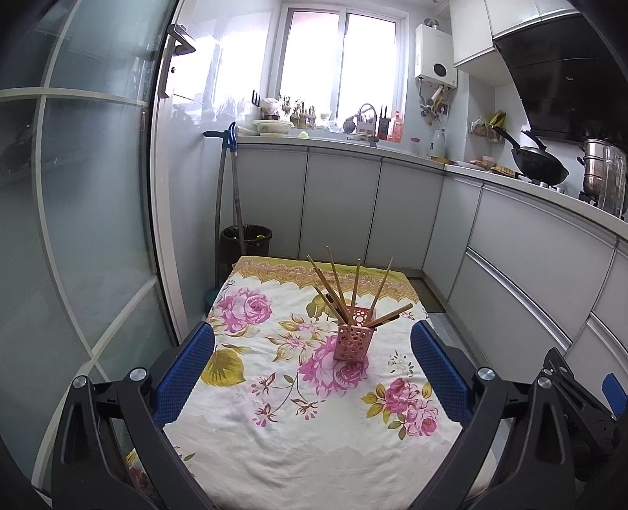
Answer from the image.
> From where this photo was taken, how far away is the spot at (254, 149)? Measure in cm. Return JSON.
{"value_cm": 118.6}
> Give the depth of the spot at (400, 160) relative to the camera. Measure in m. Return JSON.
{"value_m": 1.206}
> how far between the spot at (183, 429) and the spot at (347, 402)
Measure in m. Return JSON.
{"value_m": 0.293}
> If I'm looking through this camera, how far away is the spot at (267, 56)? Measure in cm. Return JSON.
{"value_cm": 142.9}
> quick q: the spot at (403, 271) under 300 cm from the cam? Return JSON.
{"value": true}
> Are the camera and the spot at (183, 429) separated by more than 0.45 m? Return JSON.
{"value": false}
